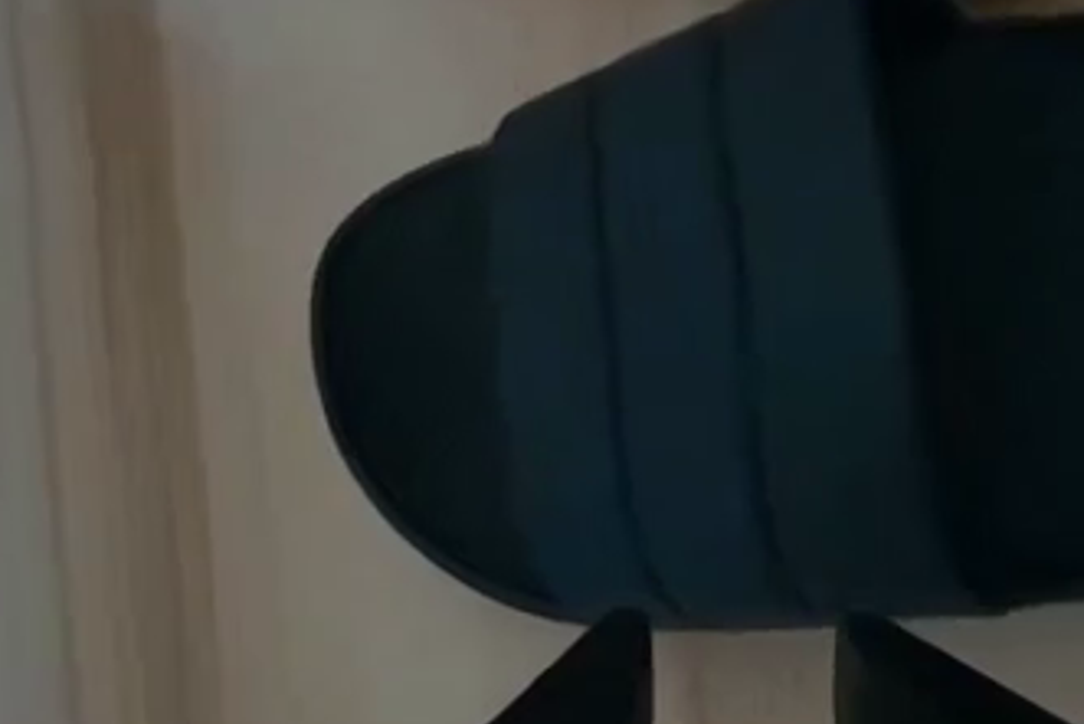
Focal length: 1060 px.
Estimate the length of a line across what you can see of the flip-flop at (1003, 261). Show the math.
Real size ~ 9.0 cm
Edges: (995, 22), (1016, 605)
Apparent size = sqrt((1016 - 995)**2 + (605 - 22)**2) = 583 px
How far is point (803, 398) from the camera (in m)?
0.13
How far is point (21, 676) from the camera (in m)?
0.27
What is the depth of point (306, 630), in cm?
23.6
